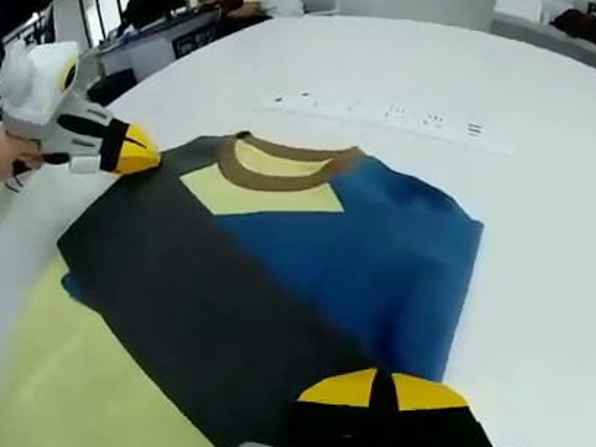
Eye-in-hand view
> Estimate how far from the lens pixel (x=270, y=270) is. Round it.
0.18 m
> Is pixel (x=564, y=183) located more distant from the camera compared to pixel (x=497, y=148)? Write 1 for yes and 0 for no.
0
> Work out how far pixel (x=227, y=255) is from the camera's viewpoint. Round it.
0.20 m
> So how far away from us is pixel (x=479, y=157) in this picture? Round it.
0.23 m
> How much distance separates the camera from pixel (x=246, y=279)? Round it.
0.18 m
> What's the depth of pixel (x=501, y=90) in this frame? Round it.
0.32 m
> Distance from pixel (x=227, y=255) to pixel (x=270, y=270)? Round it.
0.03 m
